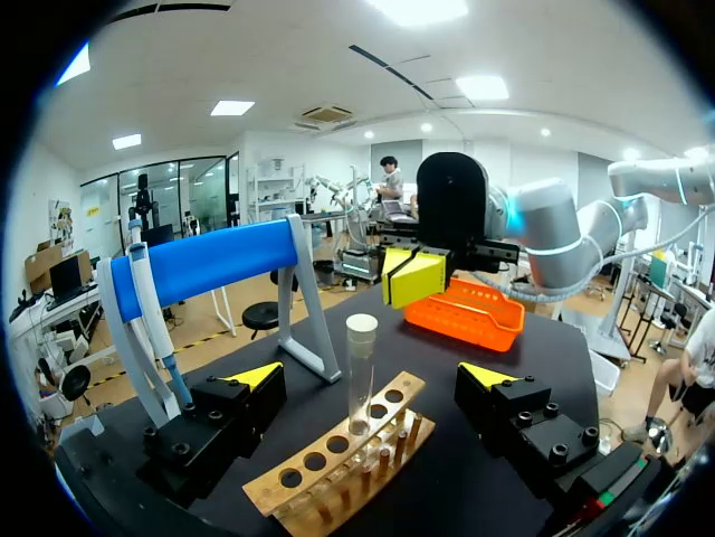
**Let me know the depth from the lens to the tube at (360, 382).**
18cm.

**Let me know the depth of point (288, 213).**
458cm.

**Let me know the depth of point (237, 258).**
27cm.

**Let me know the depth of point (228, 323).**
182cm.

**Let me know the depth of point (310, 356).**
42cm.

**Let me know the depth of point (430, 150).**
500cm.

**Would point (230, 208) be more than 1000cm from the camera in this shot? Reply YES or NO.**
NO.

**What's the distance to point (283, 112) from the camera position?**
310cm.

